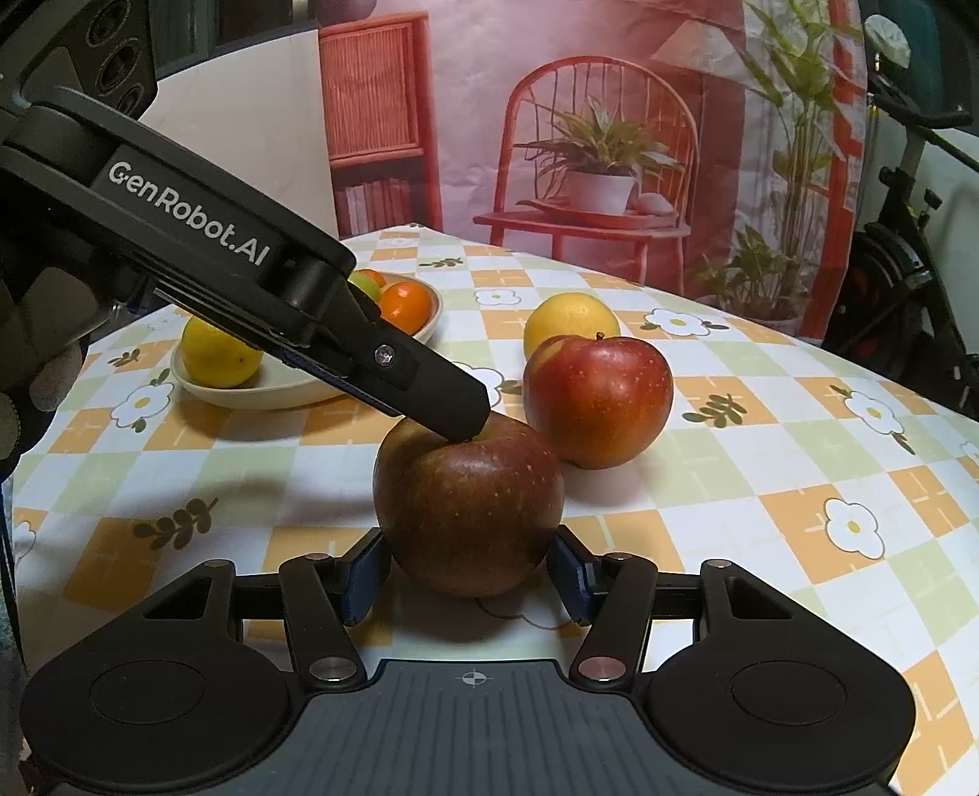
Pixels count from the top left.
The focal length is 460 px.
> Not the length, the width: how wide is the dark brownish-red apple at (x=467, y=515)? I need it in inches.
Around 2.0 in, I'd say.
> Distance from camera: which is greater, the lemon at (x=219, y=360) or the dark brownish-red apple at (x=467, y=515)?
The more distant is the lemon.
